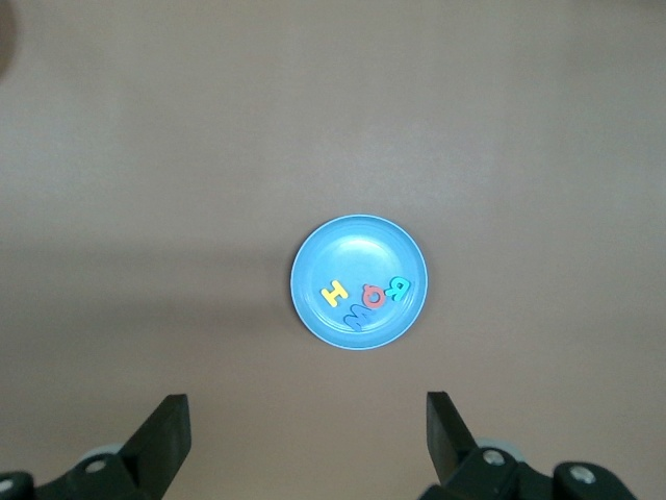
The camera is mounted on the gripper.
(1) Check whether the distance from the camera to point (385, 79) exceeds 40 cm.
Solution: Yes.
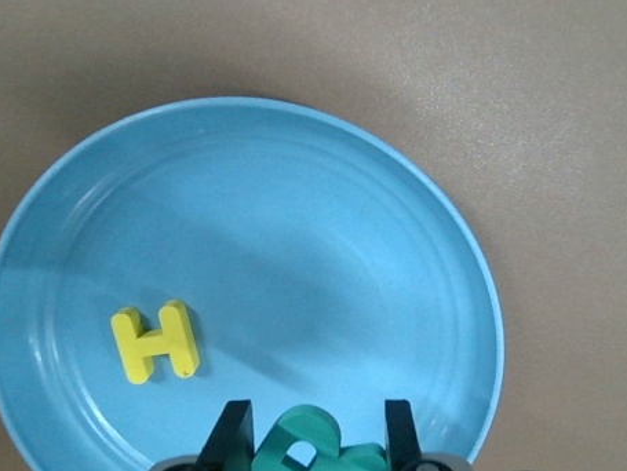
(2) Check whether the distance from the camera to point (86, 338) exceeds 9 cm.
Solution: Yes.
